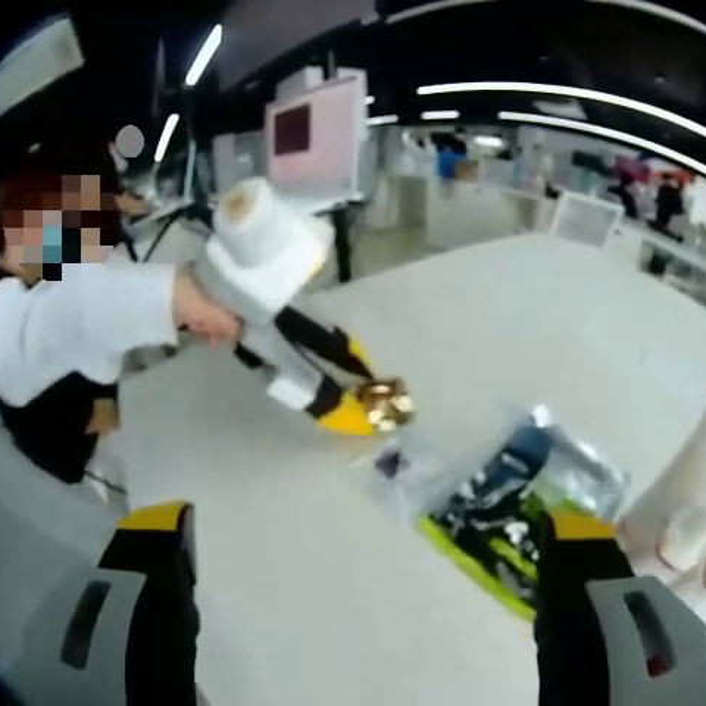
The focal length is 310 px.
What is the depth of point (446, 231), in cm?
251.5
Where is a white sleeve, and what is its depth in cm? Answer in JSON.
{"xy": [128, 302], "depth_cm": 16.4}
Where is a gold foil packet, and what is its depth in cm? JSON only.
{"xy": [386, 400], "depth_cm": 27.4}
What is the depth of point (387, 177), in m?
2.797
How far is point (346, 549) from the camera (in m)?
0.180
